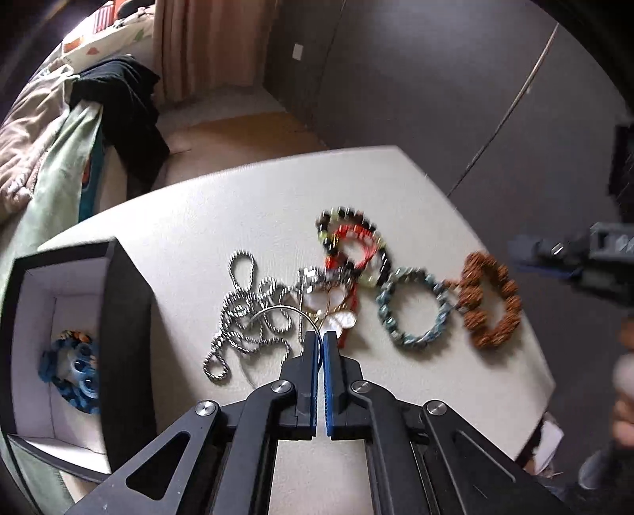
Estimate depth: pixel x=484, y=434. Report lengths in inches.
5.2
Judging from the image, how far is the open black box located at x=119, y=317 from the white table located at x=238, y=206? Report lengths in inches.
5.0
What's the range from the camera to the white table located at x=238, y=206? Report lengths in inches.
7.2
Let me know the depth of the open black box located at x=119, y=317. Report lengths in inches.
3.4
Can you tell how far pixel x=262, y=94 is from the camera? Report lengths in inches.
47.7
